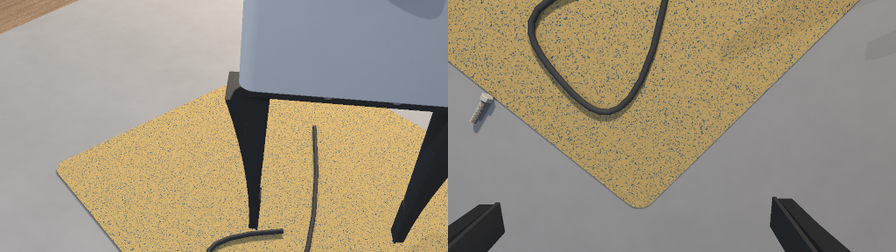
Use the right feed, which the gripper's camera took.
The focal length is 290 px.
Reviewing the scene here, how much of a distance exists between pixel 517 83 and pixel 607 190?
0.365 feet

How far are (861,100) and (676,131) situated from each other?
5.88 inches

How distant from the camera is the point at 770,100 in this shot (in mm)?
228

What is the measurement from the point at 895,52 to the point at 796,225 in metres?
0.21

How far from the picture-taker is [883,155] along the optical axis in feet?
0.80

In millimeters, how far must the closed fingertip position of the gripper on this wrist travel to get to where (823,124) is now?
196

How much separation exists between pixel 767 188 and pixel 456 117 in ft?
0.86

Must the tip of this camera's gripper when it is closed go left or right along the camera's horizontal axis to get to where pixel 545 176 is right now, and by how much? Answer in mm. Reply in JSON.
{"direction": "left", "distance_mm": 95}

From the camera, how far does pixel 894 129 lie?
9.33 inches

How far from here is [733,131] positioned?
0.23 meters

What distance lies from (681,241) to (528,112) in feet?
0.56

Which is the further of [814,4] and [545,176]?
[545,176]

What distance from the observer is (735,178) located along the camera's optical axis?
0.24 meters

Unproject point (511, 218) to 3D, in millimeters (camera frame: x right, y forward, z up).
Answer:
(-140, 251, -81)

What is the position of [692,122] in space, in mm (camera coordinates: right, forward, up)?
(16, 230, 3)

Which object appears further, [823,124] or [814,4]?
[823,124]

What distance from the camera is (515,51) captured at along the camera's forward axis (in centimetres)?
21.3

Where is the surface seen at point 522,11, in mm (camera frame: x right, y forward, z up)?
(-107, 206, 82)

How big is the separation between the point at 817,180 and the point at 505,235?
0.28 metres

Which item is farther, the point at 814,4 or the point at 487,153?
the point at 487,153

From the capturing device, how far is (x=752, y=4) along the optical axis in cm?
20.8

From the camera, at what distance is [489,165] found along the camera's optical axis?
237 mm

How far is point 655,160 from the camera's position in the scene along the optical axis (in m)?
0.24

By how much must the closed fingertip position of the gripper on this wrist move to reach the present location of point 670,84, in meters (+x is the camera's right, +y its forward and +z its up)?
(0.010, 0.126, 0.061)
